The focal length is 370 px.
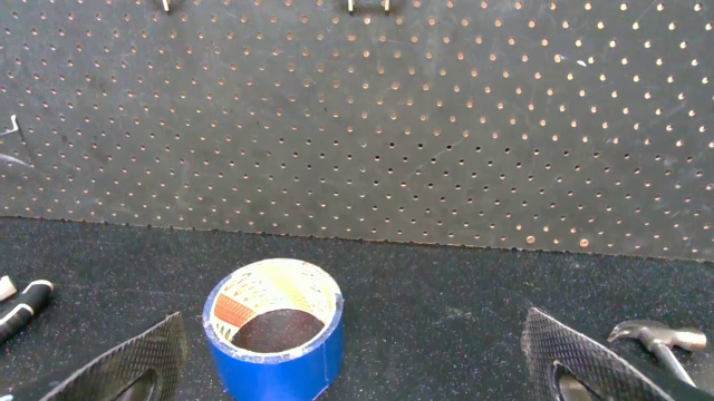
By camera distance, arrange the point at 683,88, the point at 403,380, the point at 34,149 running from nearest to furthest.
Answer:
1. the point at 403,380
2. the point at 683,88
3. the point at 34,149

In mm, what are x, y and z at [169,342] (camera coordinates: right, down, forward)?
(-45, 33, 88)

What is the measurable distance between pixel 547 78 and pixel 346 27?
171mm

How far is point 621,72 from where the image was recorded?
29.3cm

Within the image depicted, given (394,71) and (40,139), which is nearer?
(394,71)

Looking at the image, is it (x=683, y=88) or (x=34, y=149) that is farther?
(x=34, y=149)

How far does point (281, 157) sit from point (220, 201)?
0.296ft

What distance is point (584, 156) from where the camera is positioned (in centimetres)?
32.7

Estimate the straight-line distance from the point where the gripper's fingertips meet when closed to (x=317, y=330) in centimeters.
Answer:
19.8

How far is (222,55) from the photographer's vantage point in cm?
32.0

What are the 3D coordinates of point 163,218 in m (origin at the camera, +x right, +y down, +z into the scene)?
(-0.214, 0.017, 0.406)

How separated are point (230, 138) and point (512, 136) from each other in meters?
0.264

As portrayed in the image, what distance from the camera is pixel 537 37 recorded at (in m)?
0.288

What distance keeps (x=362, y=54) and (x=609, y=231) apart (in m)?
0.295

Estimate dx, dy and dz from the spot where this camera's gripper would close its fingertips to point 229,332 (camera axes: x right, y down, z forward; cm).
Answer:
(-8.8, 6.0, 15.5)

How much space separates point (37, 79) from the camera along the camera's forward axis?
349 mm

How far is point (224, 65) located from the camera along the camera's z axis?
324 mm

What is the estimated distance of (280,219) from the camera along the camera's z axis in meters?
0.393

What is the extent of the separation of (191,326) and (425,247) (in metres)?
0.228

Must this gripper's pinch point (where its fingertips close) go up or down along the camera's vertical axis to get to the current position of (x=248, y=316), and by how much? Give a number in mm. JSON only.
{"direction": "down", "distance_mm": 56}

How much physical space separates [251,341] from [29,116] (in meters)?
0.331

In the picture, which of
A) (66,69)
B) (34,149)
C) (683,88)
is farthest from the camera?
(34,149)

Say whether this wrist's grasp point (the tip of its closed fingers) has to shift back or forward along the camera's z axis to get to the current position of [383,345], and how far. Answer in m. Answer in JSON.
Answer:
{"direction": "forward", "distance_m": 0.175}

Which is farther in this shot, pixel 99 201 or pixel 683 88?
pixel 99 201

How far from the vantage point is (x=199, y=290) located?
321 millimetres

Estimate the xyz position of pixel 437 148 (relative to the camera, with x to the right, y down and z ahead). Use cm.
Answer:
(7.6, -5.1, 33.7)

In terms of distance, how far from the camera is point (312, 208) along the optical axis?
38.3 centimetres
